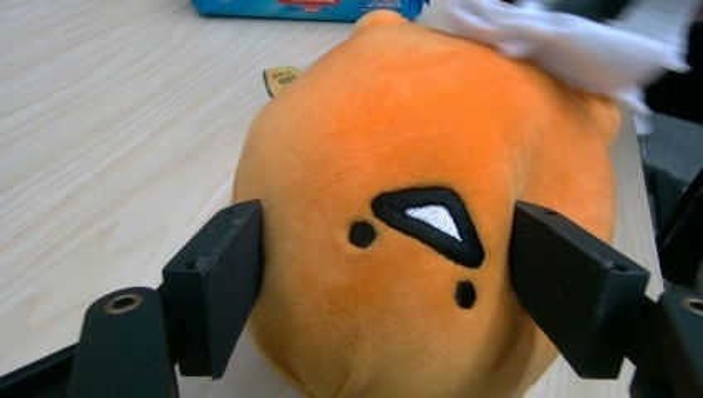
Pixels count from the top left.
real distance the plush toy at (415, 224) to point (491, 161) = 2.4 centimeters.
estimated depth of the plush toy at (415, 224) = 8.1 centimeters.
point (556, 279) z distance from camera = 7.4 centimeters.
